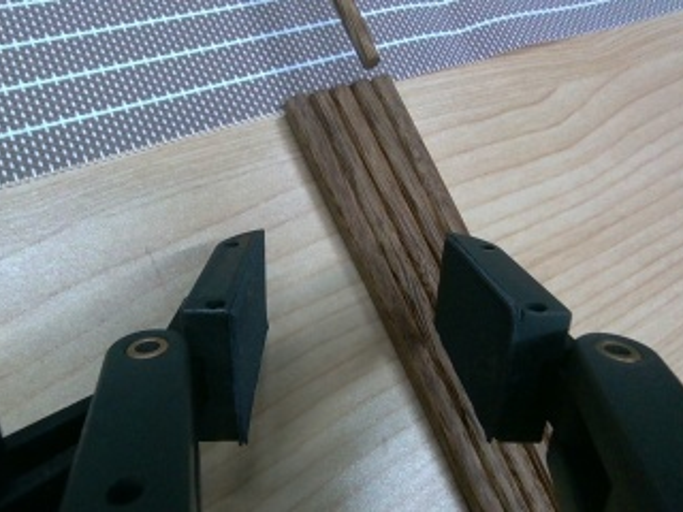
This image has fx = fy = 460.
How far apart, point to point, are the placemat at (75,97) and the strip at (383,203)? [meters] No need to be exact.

around 0.08 m

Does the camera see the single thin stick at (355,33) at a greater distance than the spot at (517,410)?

yes

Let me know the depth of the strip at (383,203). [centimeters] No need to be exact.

around 13 cm

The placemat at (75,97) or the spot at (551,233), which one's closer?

the placemat at (75,97)

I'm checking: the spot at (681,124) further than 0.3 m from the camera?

no

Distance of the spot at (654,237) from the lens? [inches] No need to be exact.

around 6 in

